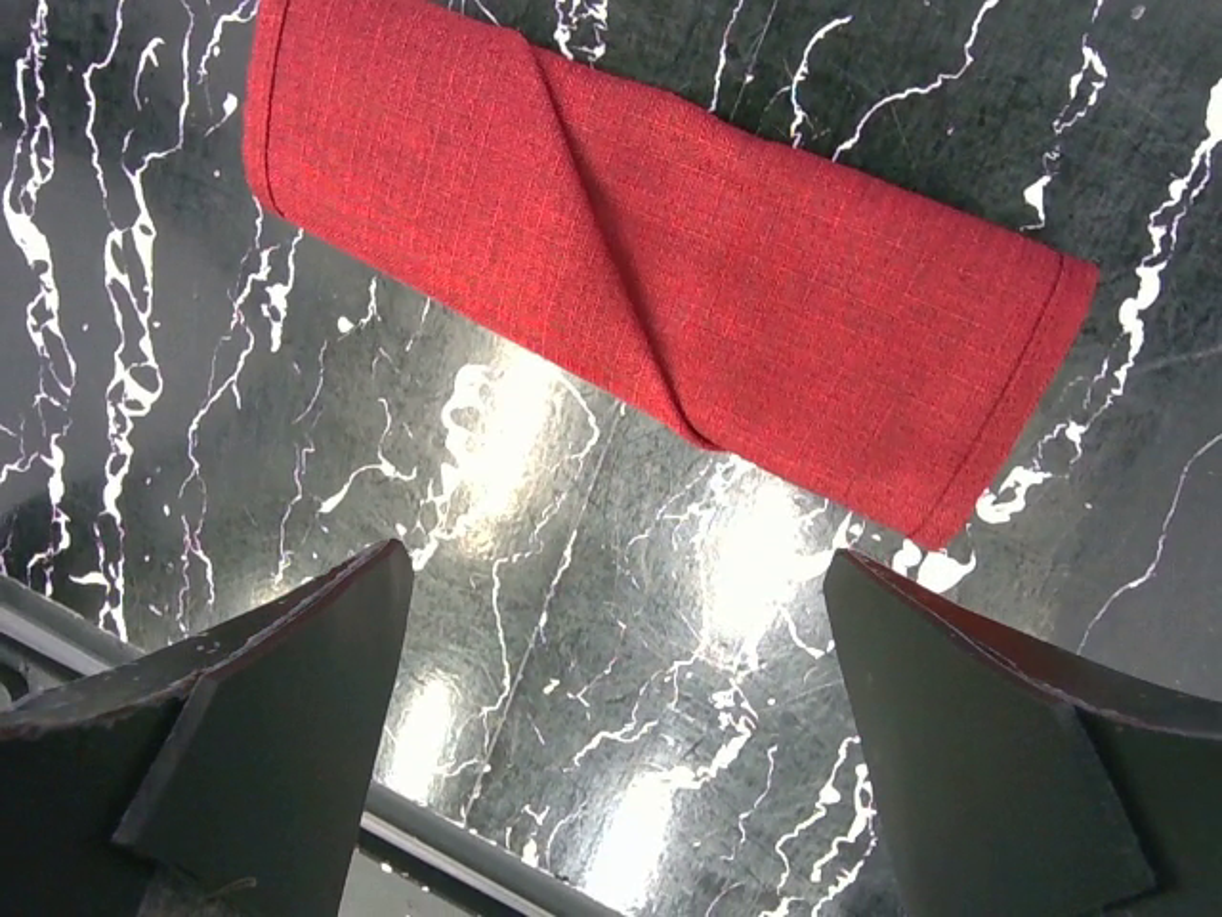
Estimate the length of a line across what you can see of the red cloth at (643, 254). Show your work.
True span ~ 25.0 cm
Edges: (251, 91), (1027, 413)
Span in pixels = sqrt((1027 - 251)**2 + (413 - 91)**2) = 840 px
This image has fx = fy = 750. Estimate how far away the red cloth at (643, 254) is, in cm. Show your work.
Distance = focal length * true span / span in pixels = 750 * 25.0 / 840 = 22.3 cm
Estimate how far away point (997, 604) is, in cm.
24.6
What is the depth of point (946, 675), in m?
0.094
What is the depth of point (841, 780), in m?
0.277
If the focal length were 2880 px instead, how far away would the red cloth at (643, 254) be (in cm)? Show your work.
Distance = focal length * true span / span in pixels = 2880 * 25.0 / 840 = 85.7 cm
